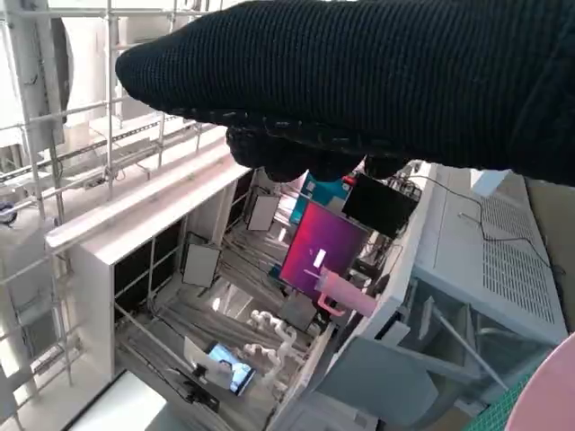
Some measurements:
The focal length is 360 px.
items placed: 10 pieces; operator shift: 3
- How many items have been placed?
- 10 pieces
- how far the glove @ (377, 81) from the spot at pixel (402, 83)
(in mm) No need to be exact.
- 4 millimetres
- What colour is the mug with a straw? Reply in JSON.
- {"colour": "pink"}
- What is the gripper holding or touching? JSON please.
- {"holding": null, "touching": null}
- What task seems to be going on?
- Unclear; nothing is visibly being handled
